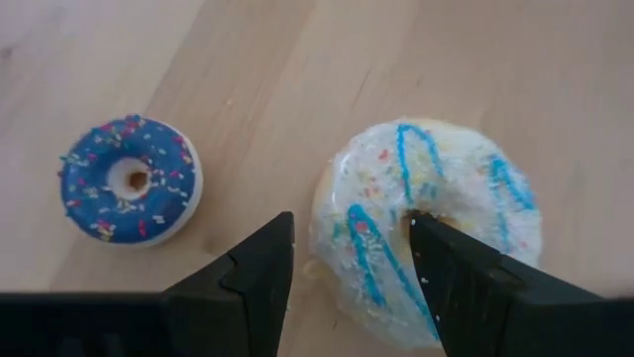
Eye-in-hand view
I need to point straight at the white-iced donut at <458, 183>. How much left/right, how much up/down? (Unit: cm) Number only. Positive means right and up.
(4.0, 1.3)

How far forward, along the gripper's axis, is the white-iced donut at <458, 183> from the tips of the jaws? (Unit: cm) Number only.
1.0

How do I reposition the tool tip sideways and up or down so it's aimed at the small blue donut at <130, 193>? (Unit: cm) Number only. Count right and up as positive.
(-7.8, 1.0)

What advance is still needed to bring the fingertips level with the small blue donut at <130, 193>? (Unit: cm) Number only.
0.9

